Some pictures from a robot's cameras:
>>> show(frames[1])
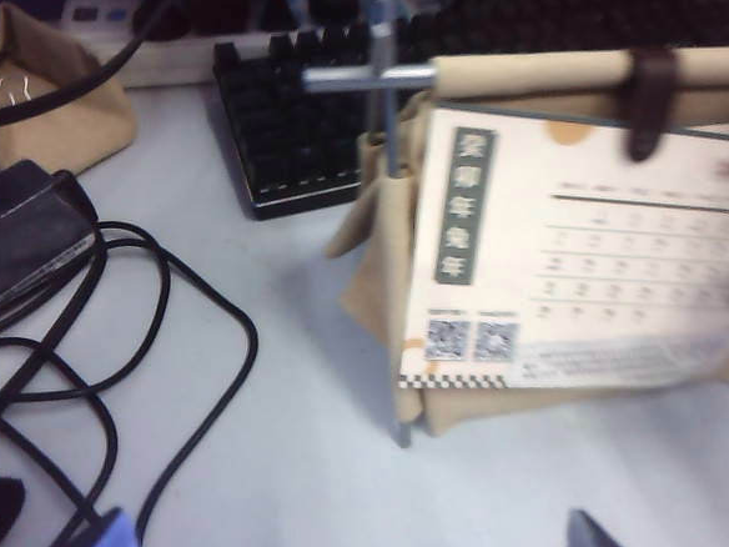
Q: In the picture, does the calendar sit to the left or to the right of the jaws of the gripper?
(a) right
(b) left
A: a
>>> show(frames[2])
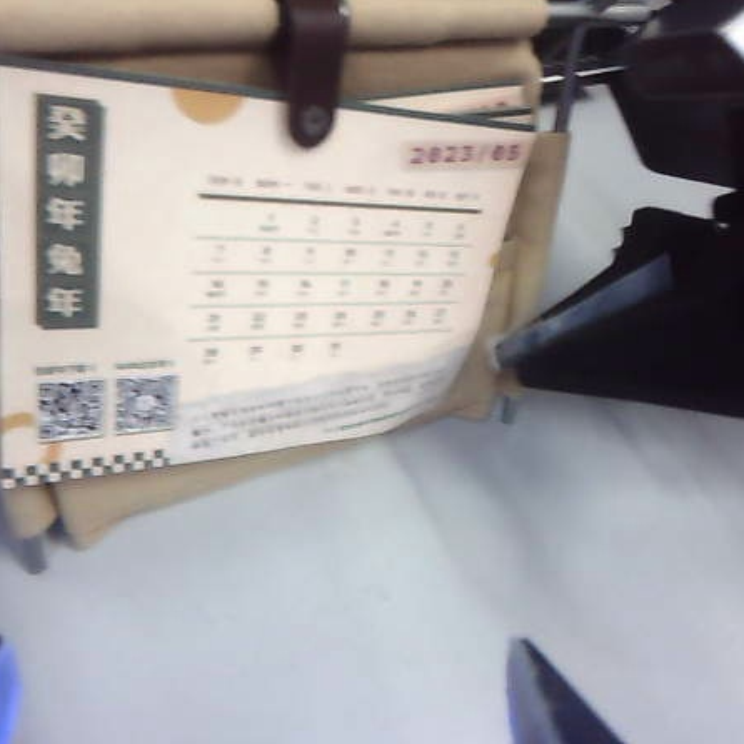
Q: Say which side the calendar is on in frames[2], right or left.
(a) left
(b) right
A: a
